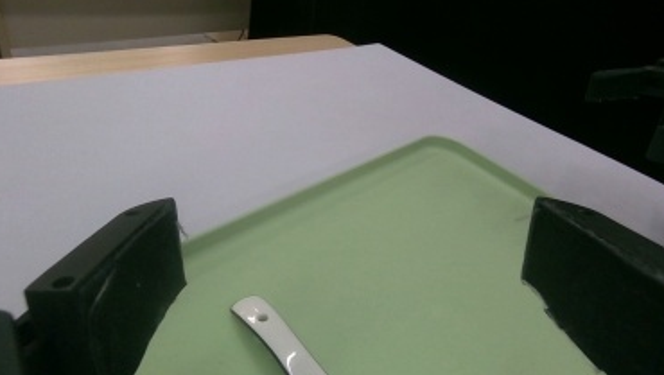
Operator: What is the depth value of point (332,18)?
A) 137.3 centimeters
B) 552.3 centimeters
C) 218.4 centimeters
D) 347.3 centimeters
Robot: A
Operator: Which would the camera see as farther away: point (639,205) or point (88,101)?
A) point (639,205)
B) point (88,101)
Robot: A
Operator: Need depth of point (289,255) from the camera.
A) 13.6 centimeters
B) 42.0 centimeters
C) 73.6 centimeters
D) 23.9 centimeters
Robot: D
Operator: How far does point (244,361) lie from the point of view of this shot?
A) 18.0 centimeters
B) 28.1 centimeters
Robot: A
